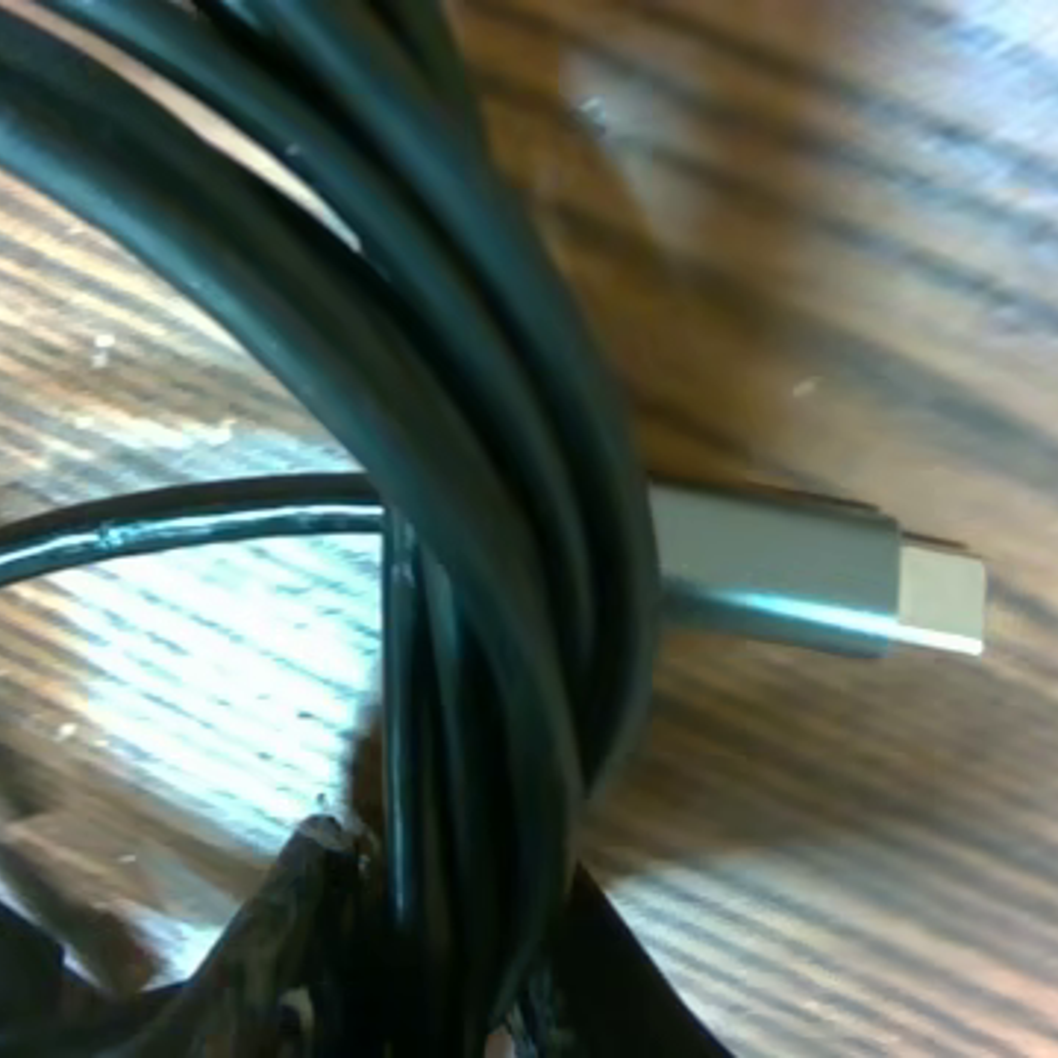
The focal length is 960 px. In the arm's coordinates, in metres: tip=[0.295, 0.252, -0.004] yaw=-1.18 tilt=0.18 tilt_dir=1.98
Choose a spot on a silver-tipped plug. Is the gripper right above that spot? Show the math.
Silver-tipped plug: pixel (821, 577)
Going straight down, the gripper lands at: (453, 875)
Gap right in the picture ≈ 0.029 m
Gap up in the picture ≈ 0.037 m
Picture right, in the arm's axes = (cos(yaw), sin(yaw)) = (cos(-1.18), sin(-1.18)) = (0.381, -0.925)
Picture up, in the arm's axes = (-sin(yaw), cos(yaw)) = (0.925, 0.381)
Move = gap right × picture right + gap up × picture up = 0.029 × (0.381, -0.925) + 0.037 × (0.925, 0.381) = (0.045, -0.013) m
New position = tip + move = (0.295, 0.252) + (0.045, -0.013) = (0.340, 0.239) m
Distance to move = √(0.045² + (-0.013)²) = 0.047 m
Lined up (within 0.02 m)? 0.047 ≥ 0.02, so no
